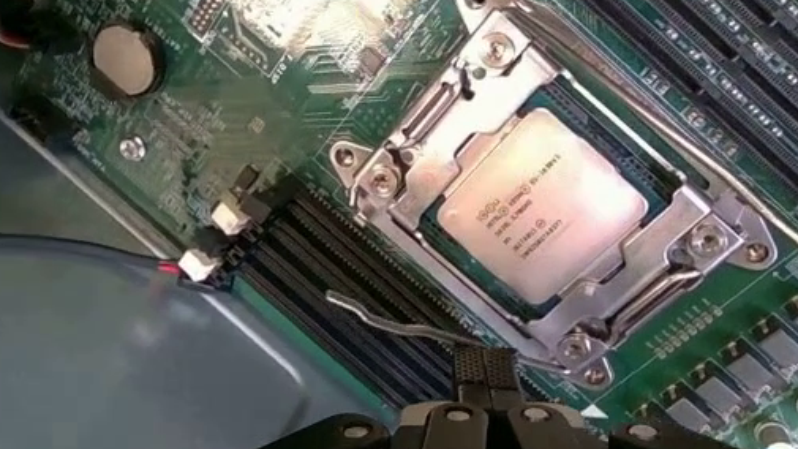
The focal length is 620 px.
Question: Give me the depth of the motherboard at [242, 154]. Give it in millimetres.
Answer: Estimated at 179 millimetres.

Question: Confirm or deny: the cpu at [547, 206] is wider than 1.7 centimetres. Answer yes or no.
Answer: Yes.

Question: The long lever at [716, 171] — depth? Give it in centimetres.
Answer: Estimated at 14.6 centimetres.

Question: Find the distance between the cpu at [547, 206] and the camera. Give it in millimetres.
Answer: Estimated at 153 millimetres.

